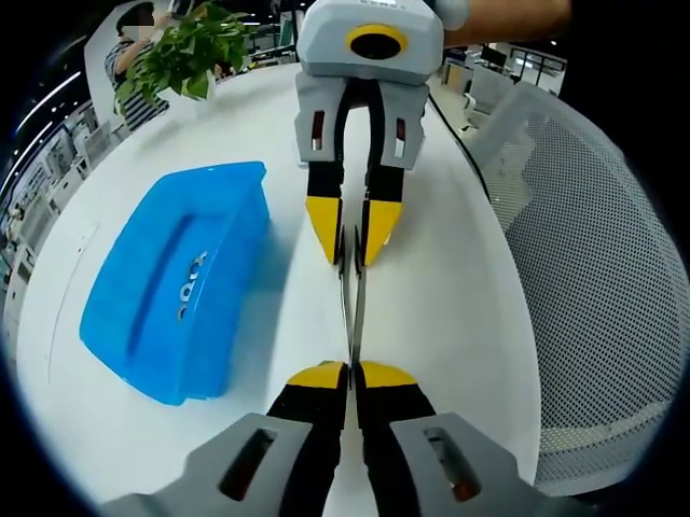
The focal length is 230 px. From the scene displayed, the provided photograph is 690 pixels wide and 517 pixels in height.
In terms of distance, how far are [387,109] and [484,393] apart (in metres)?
0.19

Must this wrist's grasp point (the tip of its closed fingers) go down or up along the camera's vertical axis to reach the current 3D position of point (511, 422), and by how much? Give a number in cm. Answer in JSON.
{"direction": "down", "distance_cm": 5.0}

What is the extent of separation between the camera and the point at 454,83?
3.38 m

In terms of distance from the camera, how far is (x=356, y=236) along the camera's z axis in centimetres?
17.6

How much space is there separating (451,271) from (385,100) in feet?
0.42

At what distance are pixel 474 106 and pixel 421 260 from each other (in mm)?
2112

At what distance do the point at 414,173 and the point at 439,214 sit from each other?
0.07 m

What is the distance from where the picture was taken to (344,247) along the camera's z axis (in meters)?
0.17

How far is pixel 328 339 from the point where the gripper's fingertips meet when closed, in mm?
25

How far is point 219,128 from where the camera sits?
0.34 m

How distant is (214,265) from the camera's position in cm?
10.4

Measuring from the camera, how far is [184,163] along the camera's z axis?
26.5cm

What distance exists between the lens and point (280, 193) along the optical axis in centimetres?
20.9

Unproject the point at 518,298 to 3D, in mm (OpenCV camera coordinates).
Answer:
(137, 32, 146)

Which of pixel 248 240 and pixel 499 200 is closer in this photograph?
pixel 248 240

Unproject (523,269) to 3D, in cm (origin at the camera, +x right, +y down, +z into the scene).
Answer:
(18.8, 1.1, 19.4)

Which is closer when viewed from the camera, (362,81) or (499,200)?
(362,81)

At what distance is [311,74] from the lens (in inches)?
4.06

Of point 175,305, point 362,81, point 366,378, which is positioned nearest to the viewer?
point 366,378

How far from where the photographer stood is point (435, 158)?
10.19 inches

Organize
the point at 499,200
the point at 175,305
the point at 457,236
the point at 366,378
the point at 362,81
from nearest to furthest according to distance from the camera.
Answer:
the point at 366,378
the point at 362,81
the point at 175,305
the point at 457,236
the point at 499,200

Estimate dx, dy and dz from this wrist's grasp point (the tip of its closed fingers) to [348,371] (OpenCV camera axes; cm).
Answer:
(-0.4, 0.5, 0.3)

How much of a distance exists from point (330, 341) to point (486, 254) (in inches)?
5.76

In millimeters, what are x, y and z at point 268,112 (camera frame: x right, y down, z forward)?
(-162, -295, 368)

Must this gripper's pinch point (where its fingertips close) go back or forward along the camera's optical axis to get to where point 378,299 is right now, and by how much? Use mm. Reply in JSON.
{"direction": "forward", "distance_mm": 32}

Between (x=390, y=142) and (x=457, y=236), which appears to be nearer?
(x=390, y=142)

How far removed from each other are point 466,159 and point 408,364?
27.9cm
